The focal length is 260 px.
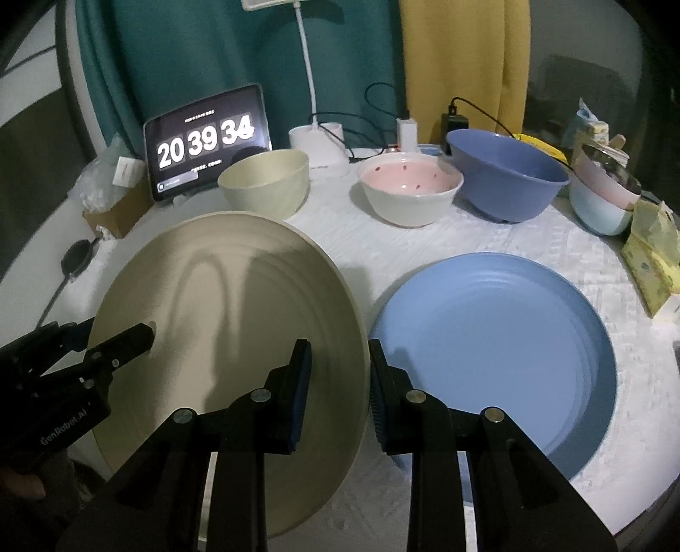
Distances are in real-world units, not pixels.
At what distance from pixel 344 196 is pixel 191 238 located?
0.760 ft

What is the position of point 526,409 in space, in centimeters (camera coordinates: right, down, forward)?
(12.8, 9.0, 12.5)

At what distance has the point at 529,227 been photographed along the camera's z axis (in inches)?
10.36

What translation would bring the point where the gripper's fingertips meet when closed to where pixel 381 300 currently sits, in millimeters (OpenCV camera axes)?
(36, -17, 92)

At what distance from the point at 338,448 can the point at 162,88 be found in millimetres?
648

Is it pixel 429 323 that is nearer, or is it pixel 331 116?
pixel 429 323

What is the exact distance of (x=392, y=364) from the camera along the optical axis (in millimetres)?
169

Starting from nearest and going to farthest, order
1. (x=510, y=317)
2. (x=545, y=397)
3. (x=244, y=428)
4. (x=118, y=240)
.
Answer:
1. (x=244, y=428)
2. (x=545, y=397)
3. (x=510, y=317)
4. (x=118, y=240)

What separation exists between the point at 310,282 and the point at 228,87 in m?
0.50

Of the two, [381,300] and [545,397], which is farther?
[381,300]

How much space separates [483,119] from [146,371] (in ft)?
1.84

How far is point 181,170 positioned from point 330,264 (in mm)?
426

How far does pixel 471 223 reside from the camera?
0.28 metres

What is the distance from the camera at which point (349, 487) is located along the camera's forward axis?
4.76 inches

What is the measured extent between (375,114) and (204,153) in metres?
0.32

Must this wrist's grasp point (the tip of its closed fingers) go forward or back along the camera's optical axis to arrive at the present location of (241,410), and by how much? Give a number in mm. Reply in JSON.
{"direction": "back", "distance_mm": 61}

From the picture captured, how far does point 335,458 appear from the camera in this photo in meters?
0.09

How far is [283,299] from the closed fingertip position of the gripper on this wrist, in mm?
42

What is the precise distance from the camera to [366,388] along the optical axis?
0.311 ft

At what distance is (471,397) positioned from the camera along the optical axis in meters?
0.14

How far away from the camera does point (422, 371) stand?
164 millimetres

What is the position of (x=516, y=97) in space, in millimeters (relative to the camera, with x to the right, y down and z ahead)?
(308, -309, 288)

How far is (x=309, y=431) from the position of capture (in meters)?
0.11

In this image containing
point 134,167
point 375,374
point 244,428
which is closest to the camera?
point 244,428

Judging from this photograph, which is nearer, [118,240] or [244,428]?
[244,428]

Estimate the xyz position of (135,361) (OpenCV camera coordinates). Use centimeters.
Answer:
(-13.6, 5.7, 13.2)

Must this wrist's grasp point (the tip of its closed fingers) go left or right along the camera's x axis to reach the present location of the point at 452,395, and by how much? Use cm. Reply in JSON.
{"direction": "right", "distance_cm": 7.5}
